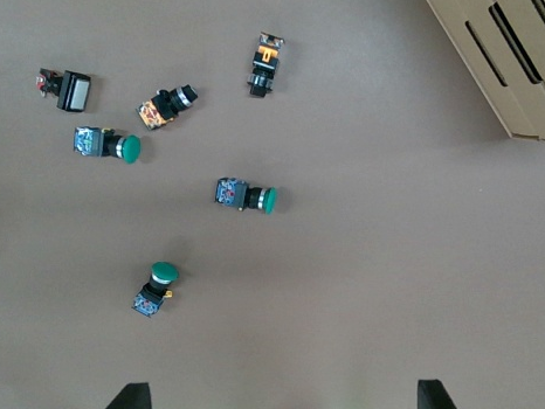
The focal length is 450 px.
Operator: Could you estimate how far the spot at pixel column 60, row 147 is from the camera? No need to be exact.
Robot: That's 0.66 metres.
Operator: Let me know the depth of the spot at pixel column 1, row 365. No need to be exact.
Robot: Looks like 0.75 metres.
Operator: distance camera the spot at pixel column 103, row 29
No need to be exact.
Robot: 0.62 metres or so.
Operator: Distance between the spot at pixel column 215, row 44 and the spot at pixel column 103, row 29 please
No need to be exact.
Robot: It's about 0.15 metres.
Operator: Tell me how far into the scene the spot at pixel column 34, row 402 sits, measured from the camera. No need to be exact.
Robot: 0.76 metres.
